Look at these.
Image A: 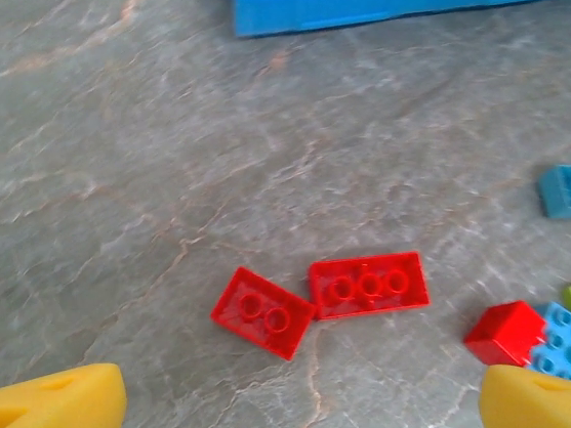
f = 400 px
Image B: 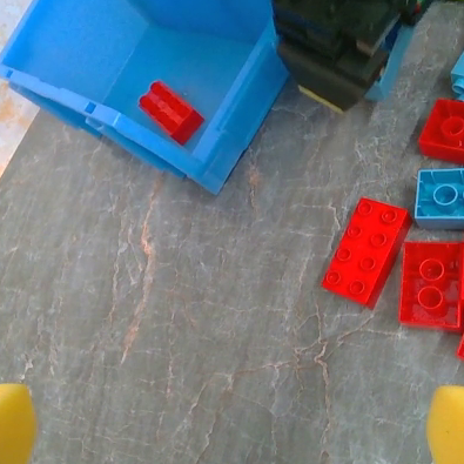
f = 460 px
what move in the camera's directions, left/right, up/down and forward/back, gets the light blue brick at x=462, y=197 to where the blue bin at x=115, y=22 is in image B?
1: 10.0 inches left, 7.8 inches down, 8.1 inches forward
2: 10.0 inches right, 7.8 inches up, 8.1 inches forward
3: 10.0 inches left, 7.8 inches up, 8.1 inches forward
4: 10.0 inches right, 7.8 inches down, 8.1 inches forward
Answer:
3
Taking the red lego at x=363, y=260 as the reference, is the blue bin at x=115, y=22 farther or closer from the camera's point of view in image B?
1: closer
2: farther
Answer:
2
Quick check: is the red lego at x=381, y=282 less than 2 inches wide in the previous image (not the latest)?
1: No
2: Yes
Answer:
2
